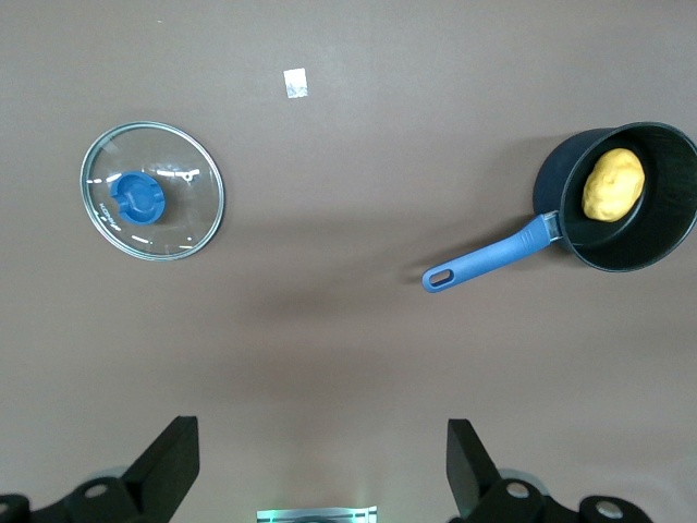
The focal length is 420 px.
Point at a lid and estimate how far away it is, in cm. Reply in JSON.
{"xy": [150, 184], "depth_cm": 47.1}
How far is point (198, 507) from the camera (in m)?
0.678
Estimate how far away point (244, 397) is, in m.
0.618
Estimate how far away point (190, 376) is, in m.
0.603
